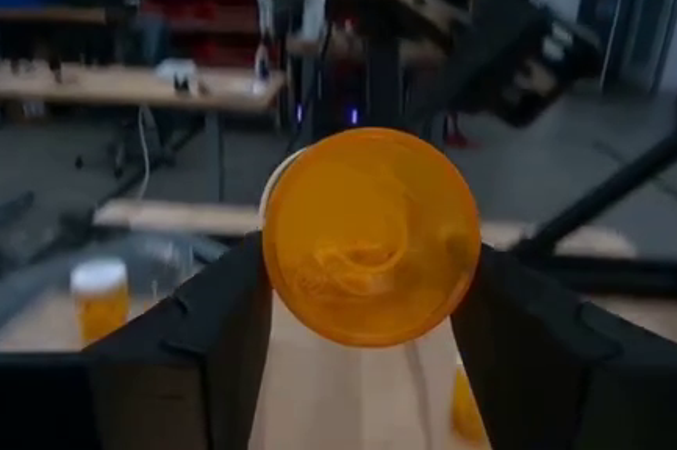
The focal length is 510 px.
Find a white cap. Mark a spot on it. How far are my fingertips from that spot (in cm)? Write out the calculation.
Where the fingertips would meet: pixel (369, 263), depth ~ 11.0 cm
White cap: pixel (97, 277), depth ~ 43.9 cm
Ahead = object depth - fingertip depth = 43.9 - 11.0 = 32.9 cm
Right of the fingertips ~ -20.6 cm
Down from the fingertips ~ 7.0 cm
Total distance = sqrt(ahead**2 + right**2 + down**2) = sqrt(32.9**2 + (-20.6)**2 + 7.0**2) = 39.4 cm
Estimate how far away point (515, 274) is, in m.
0.084
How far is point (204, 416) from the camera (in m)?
0.061
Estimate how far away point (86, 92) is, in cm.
206.3
